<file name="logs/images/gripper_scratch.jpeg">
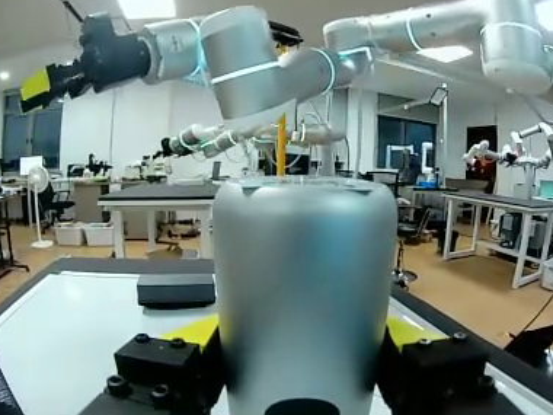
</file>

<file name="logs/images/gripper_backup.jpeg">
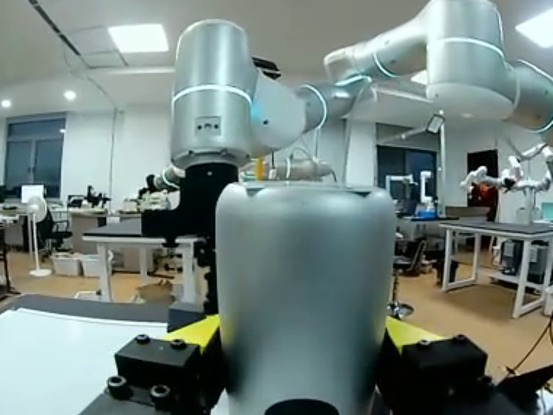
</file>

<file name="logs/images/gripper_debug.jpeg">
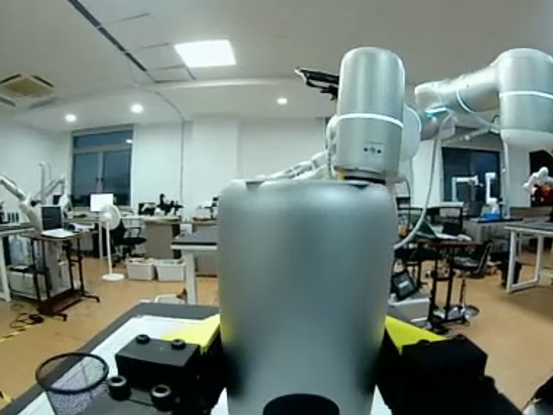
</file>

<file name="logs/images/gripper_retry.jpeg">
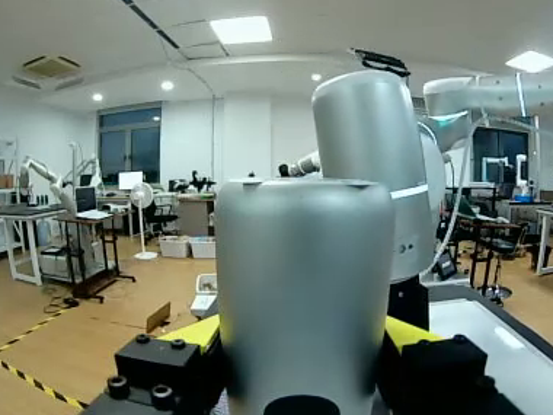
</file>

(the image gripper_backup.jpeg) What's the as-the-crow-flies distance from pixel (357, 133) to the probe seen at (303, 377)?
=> 5.61 m.
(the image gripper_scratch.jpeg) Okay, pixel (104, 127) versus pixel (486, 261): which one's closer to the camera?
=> Pixel (486, 261).
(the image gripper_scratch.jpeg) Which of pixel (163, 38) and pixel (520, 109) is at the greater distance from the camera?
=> Pixel (520, 109).
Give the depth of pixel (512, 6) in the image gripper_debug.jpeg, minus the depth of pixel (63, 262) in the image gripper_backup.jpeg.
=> -1.53 m.
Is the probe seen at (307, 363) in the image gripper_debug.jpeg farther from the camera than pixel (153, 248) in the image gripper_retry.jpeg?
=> No.
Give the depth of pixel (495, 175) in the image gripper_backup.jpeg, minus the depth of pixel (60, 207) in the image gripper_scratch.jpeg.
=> 1.18 m.
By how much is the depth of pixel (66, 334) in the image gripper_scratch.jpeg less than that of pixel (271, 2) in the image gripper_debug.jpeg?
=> 1.83 m.
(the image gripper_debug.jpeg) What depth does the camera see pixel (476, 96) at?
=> 0.53 m.
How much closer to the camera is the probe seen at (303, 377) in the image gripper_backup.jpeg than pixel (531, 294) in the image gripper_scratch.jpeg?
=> 1.83 m.
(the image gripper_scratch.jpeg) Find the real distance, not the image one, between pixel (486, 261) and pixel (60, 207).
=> 5.80 m.
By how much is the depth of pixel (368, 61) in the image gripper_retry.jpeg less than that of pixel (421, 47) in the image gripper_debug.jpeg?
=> 1.27 m.
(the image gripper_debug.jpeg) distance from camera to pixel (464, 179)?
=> 4.80 m.
